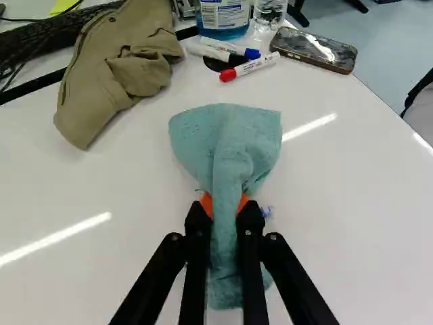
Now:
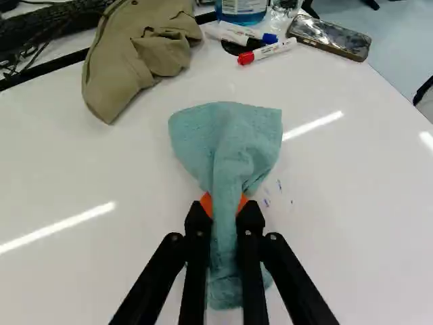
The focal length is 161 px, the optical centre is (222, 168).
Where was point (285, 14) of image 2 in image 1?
[269, 27]
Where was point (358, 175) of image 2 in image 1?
[347, 198]
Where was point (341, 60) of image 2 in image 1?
[326, 73]
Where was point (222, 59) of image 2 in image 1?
[204, 76]
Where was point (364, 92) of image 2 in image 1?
[351, 107]
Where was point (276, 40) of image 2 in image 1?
[258, 56]
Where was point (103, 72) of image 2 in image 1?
[76, 95]
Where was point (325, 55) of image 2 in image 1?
[310, 68]
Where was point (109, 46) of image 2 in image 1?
[85, 66]
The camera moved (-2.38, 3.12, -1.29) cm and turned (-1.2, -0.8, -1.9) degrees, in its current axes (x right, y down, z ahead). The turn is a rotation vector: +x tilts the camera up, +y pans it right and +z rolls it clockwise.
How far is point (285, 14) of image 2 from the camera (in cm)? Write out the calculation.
Same point in image 1: (269, 27)
Lens distortion: small
Corrected for the turn = (269, 27) rotated by (1.2, 0.8, 1.9) degrees = (277, 22)
Disparity in x = 277 - 285 = -8 px, too small to triangulate
Depth ≈ 34.4 cm
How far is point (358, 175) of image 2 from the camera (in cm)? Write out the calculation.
Same point in image 1: (347, 198)
Lens distortion: small
Corrected for the turn = (347, 198) rotated by (1.2, 0.8, 1.9) degrees = (349, 199)
Disparity in y = 199 - 175 = 24 px
Pixels from centre = 199 - 168 = 31 px
Depth = (focal length · move down - pixels from centre · move ahead) / disparity = (161 · 3.12 - 31 · (-1.29)) / 24 = (502.32 - (-39.99)) / 24 = 542.31 / 24 = 22.6 cm
